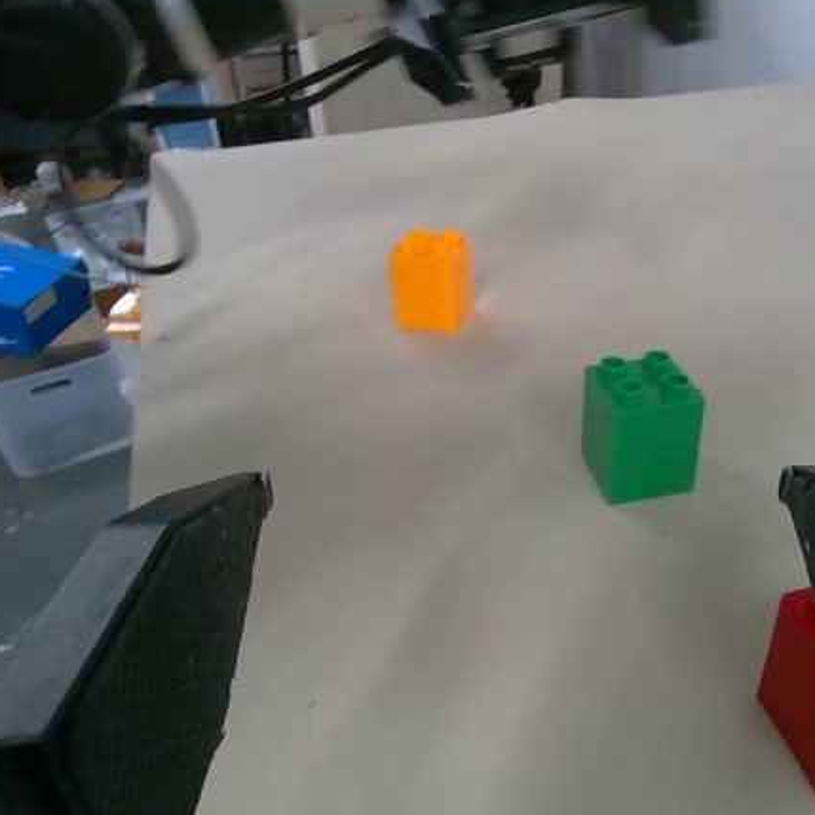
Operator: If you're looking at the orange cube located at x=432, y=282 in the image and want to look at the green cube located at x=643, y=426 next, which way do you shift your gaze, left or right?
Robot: Right.
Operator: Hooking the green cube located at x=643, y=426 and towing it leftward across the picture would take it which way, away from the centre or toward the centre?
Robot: Toward the centre.
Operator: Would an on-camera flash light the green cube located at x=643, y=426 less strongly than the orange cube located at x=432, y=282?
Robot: No.
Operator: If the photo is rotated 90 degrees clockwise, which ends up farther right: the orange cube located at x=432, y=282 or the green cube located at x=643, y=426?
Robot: The orange cube.
